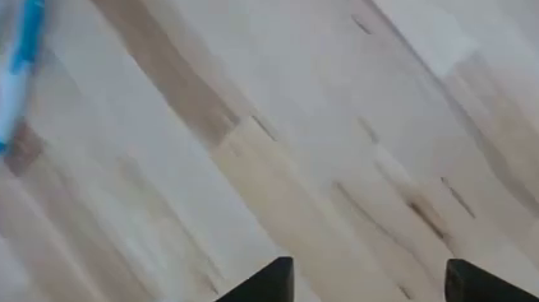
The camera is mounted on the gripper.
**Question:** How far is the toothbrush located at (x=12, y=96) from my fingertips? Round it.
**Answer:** approximately 30 centimeters

